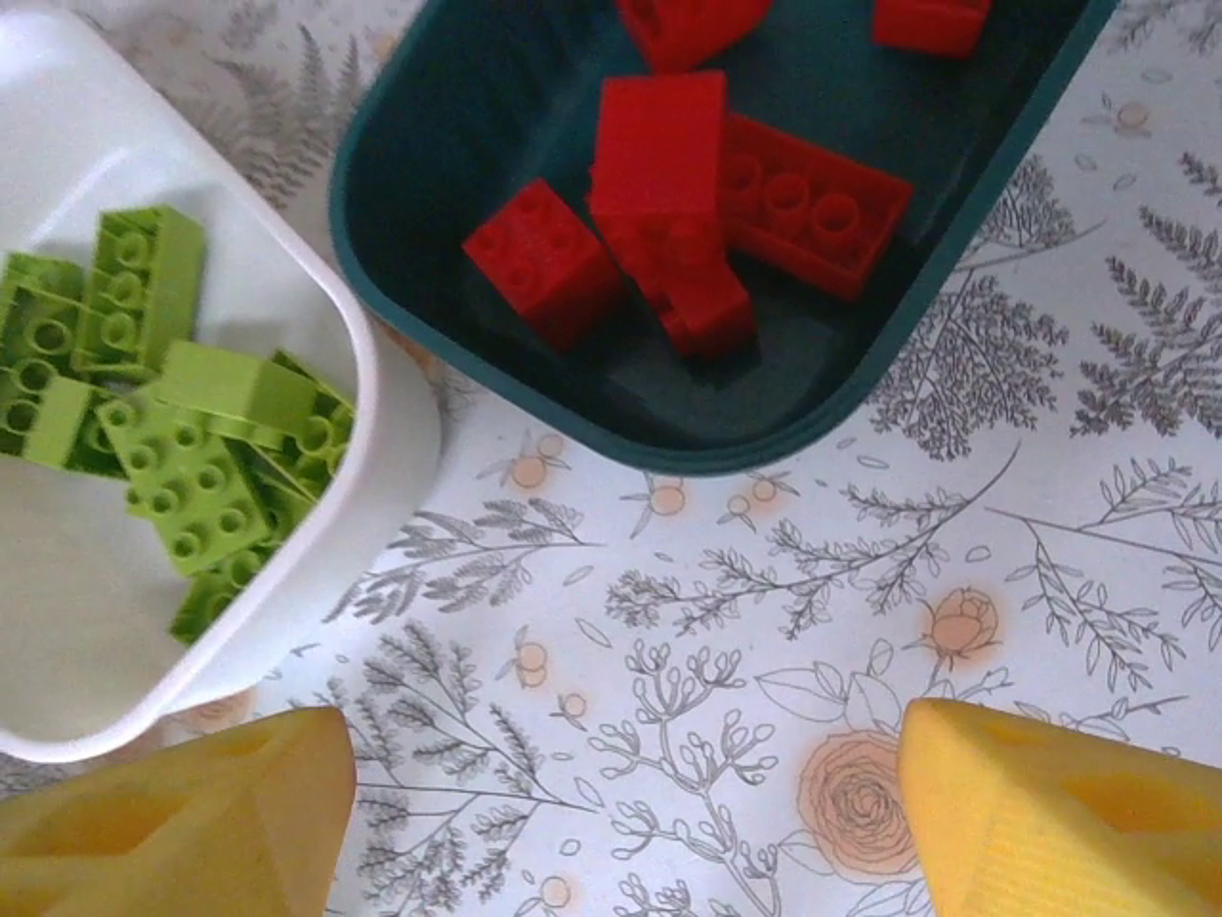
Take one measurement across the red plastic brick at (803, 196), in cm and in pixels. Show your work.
Physical size ~ 3.5 cm
Opposite edges: (776, 265), (822, 148)
Apparent size = sqrt((822 - 776)**2 + (265 - 148)**2) = 126 px
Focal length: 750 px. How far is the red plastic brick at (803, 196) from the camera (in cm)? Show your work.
Depth = focal length * physical size / apparent size = 750 * 3.5 / 126 = 20.8 cm
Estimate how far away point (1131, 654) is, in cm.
19.9
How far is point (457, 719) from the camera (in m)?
0.24
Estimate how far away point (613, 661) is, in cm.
23.2
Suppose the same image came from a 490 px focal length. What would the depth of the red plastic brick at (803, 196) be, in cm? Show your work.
Depth = focal length * physical size / apparent size = 490 * 3.5 / 126 = 13.6 cm
